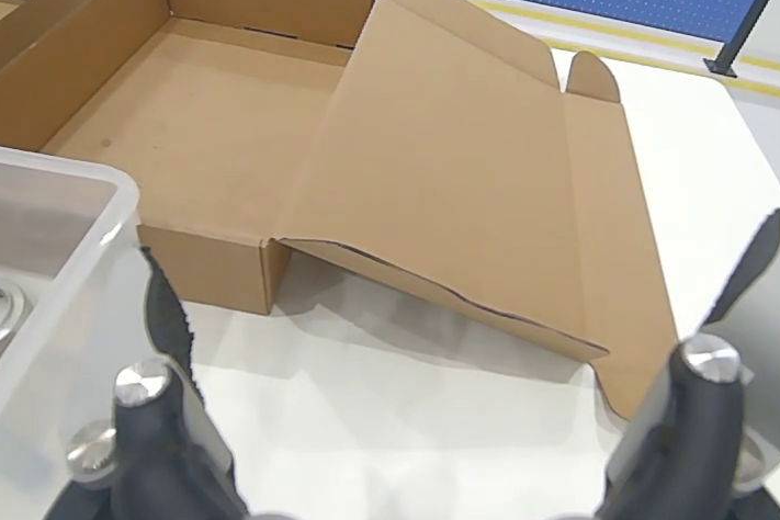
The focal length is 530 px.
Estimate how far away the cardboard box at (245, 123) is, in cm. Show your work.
Physical size ≈ 48.0 cm
Edges: (13, 62), (651, 230)
Size in pixels = √((651 - 13)² + (230 - 62)²) = 660 px
Distance = focal length · physical size / size in pixels = 530 · 48.0 / 660 = 38.5 cm
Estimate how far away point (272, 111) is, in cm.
44.4
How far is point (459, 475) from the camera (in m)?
0.269
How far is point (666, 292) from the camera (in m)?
0.373
